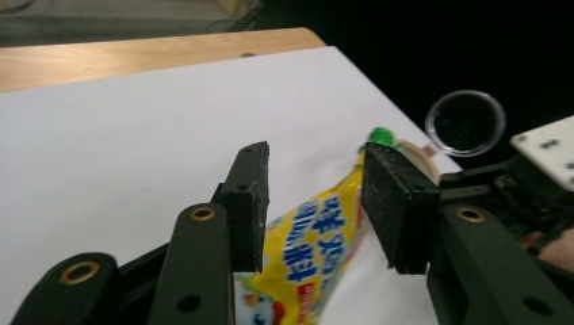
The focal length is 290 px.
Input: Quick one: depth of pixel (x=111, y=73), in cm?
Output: Around 38.1 cm.
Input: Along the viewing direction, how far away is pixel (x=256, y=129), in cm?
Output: I'd say 40.7 cm.
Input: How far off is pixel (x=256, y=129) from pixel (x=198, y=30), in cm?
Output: Looks like 152.6 cm.
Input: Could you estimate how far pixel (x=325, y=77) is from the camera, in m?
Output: Depth: 0.570 m.
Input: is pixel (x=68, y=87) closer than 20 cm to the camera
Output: nope
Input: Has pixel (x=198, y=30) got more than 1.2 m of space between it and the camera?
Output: yep
